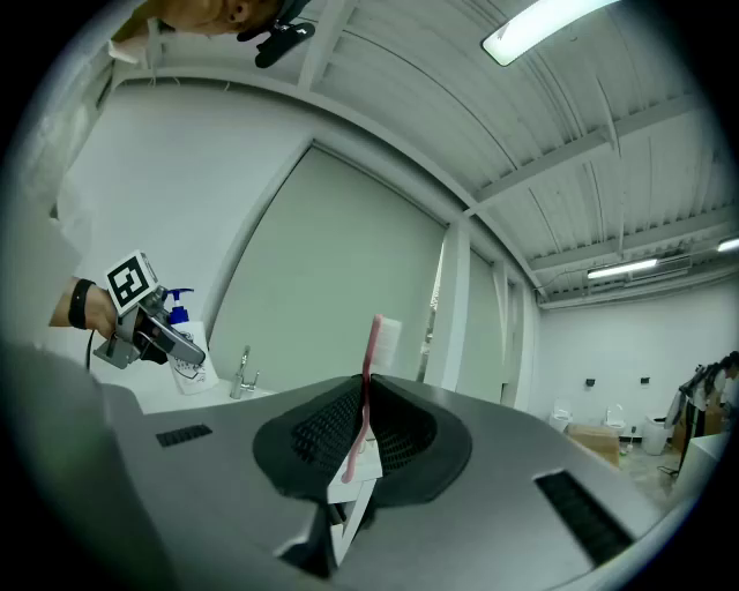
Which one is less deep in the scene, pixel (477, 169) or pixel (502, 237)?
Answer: pixel (477, 169)
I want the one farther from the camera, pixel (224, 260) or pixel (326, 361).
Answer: pixel (326, 361)
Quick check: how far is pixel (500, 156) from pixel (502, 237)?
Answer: 993 millimetres
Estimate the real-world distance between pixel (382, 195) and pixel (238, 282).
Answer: 1307 millimetres
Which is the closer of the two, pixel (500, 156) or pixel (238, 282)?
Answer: pixel (238, 282)
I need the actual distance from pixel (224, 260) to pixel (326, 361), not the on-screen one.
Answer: 792 millimetres
